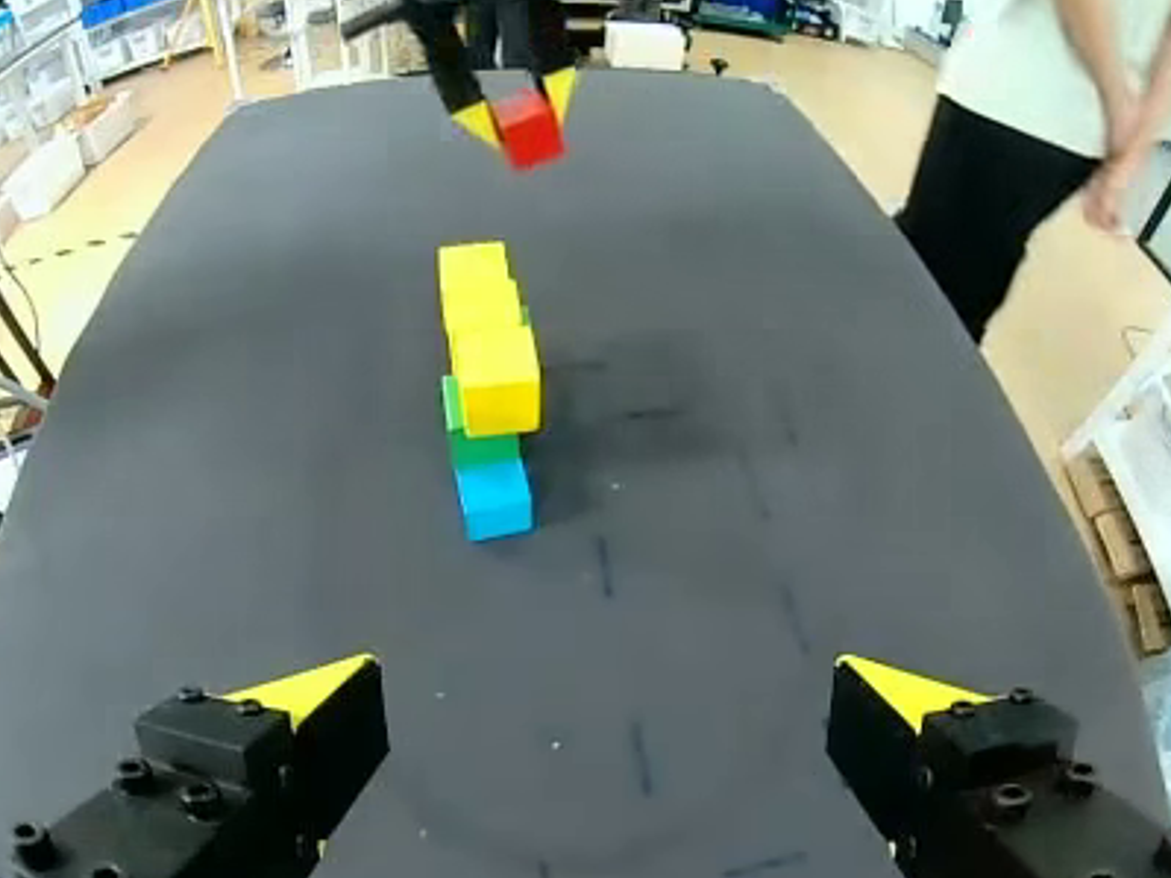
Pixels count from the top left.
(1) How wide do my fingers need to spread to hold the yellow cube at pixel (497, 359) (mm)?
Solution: Somewhere near 29 millimetres.
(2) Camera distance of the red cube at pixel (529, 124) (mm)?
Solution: Roughly 294 millimetres.
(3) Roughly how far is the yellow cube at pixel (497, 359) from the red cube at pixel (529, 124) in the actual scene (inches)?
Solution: Straight line: 6.0 inches.
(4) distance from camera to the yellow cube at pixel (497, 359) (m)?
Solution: The camera is 0.230 metres from the yellow cube at pixel (497, 359).
